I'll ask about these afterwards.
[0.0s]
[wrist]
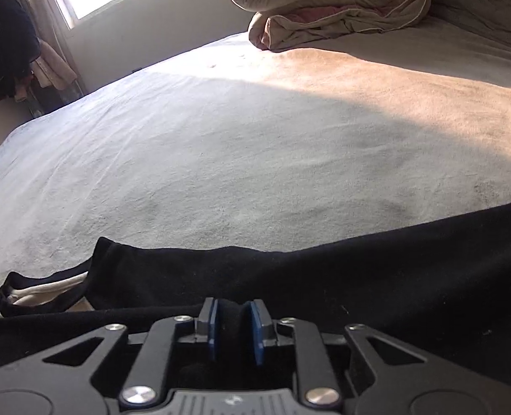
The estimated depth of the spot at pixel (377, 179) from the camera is 23.2 centimetres.
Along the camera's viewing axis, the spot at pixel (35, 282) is 25.6 centimetres out.
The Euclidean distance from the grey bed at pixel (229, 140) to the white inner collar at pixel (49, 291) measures 25.0 centimetres.
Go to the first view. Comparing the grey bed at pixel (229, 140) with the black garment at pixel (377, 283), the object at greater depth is the grey bed.
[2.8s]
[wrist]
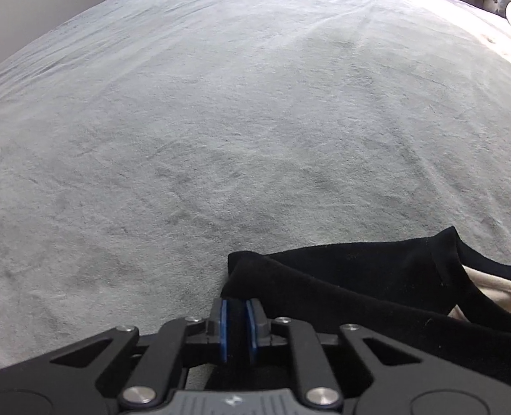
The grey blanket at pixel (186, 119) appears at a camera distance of 29.6 centimetres.
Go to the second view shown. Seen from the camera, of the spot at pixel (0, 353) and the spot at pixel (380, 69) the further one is the spot at pixel (380, 69).
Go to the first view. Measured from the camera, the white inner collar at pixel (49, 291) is 22.7 centimetres away.
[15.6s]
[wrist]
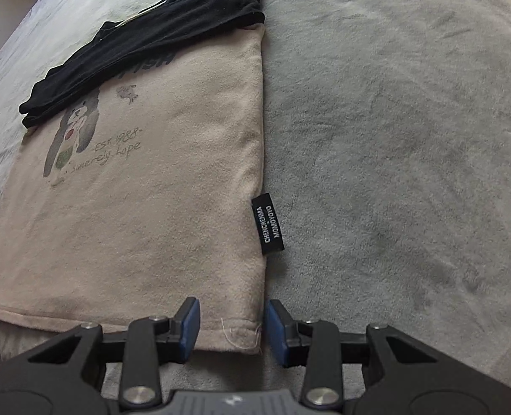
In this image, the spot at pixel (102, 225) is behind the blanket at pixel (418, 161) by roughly 6.4 centimetres.
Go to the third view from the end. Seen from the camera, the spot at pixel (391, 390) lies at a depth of 5.4 centimetres.
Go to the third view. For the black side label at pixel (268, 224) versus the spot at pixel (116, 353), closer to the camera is the spot at pixel (116, 353).
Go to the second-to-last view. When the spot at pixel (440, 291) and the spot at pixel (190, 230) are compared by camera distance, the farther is the spot at pixel (190, 230).
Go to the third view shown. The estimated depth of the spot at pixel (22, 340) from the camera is 22.6 centimetres.
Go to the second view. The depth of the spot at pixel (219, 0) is 64.4 centimetres.
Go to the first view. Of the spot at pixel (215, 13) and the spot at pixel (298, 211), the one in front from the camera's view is the spot at pixel (298, 211).
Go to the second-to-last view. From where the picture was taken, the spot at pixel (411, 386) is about 5.3 centimetres away.
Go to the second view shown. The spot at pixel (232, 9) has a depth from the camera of 57.3 centimetres.
